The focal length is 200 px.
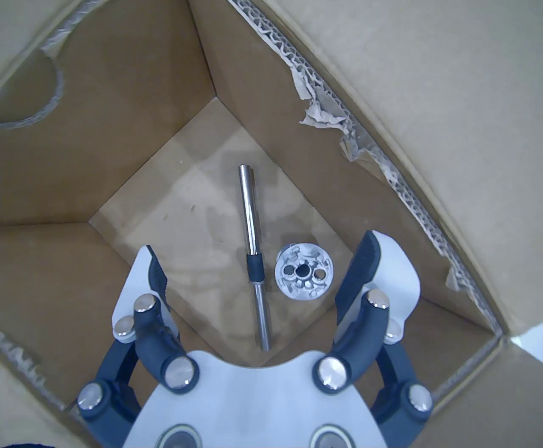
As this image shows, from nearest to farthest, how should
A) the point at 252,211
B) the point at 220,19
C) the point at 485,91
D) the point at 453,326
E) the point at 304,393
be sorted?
the point at 304,393 < the point at 485,91 < the point at 220,19 < the point at 453,326 < the point at 252,211

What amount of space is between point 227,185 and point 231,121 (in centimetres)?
7.6

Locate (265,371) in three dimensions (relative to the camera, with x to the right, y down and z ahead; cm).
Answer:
(-0.1, 3.9, 5.4)

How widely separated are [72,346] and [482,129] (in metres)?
0.273

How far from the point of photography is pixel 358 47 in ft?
0.280

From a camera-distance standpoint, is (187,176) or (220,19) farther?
(187,176)

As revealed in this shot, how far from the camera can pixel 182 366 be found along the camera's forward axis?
5.2cm

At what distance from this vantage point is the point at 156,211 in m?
0.244

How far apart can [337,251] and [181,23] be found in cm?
25.6

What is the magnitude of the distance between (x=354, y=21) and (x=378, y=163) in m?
0.063

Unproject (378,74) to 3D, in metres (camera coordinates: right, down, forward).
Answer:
(0.049, -0.065, 0.087)

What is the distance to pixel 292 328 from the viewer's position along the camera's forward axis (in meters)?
0.258

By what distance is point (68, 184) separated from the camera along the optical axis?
176 mm

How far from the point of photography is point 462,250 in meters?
0.100

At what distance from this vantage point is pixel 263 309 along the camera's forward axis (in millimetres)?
245

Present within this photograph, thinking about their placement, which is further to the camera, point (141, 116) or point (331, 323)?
point (331, 323)

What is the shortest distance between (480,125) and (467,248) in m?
0.059

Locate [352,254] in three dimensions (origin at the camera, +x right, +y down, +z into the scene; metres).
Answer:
(0.105, 0.041, 0.257)

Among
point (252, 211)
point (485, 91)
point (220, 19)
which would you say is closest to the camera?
point (485, 91)

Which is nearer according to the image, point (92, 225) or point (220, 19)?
point (220, 19)

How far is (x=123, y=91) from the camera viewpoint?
0.141 meters

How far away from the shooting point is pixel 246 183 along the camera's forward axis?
23.1cm

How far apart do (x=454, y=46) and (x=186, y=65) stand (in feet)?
0.572
